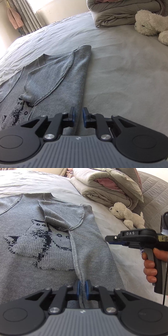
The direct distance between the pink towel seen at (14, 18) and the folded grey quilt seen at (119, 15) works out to 258.0 cm.
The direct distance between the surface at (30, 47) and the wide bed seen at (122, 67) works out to 65.2 cm.
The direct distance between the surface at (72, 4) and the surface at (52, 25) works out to 129.6 cm.
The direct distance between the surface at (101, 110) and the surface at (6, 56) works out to 121.9 cm.
